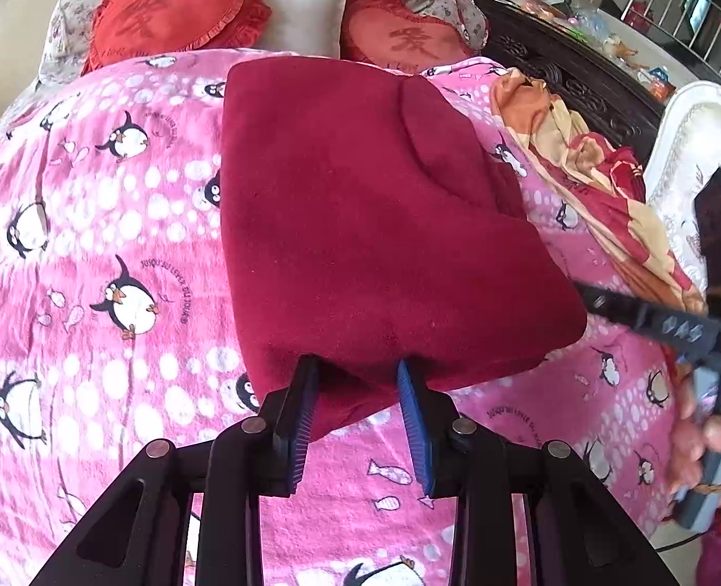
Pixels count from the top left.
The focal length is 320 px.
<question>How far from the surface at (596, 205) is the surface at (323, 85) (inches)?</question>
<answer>16.8</answer>
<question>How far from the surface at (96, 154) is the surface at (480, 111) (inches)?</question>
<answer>15.9</answer>
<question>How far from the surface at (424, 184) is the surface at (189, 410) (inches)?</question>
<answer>6.8</answer>
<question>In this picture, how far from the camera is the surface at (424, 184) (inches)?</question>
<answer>5.5</answer>
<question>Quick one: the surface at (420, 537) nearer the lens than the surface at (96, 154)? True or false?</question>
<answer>True.</answer>
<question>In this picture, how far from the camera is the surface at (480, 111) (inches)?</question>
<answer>12.8</answer>
